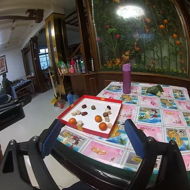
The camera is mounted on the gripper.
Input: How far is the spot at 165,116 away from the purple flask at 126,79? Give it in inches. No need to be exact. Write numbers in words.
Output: fourteen inches
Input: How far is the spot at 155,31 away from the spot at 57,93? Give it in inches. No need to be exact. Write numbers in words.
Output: one hundred six inches
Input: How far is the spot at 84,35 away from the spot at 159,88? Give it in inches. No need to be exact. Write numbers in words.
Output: sixty-five inches
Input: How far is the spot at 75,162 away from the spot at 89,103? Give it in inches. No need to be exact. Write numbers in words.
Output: fourteen inches
